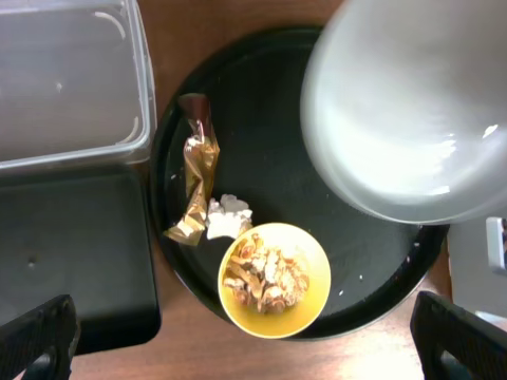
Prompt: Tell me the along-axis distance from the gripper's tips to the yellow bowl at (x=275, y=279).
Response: about 23.1 cm

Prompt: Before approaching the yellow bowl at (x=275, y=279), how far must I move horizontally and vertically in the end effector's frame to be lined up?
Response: right 3.1 cm; down 18.6 cm

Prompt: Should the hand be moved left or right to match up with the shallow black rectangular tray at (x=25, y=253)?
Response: left

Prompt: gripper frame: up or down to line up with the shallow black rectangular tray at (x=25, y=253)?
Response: down

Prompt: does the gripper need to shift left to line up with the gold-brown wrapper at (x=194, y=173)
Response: yes

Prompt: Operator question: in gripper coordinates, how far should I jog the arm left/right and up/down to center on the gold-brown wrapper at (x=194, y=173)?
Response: left 5.6 cm; down 7.2 cm

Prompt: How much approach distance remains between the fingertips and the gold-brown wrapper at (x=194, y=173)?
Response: about 26.5 cm

